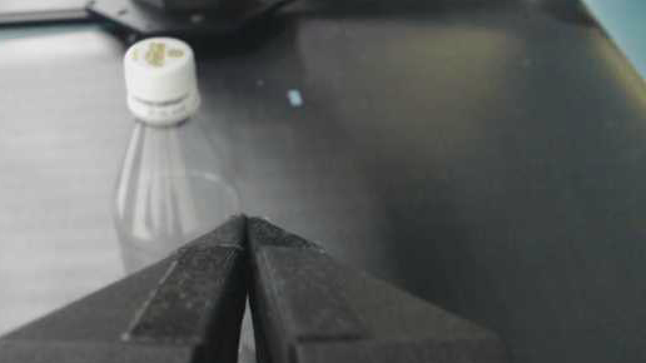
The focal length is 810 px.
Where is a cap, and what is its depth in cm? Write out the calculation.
Pixel: (163, 98)
Edges: (155, 38), (166, 124)
Span in the image = sqrt((166 - 155)**2 + (124 - 38)**2) = 87 px
True span ~ 4.0 cm
Depth = focal length * true span / span in the image = 810 * 4.0 / 87 = 37.2 cm
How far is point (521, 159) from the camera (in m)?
0.599
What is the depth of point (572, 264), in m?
0.512
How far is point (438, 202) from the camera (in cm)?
56.8
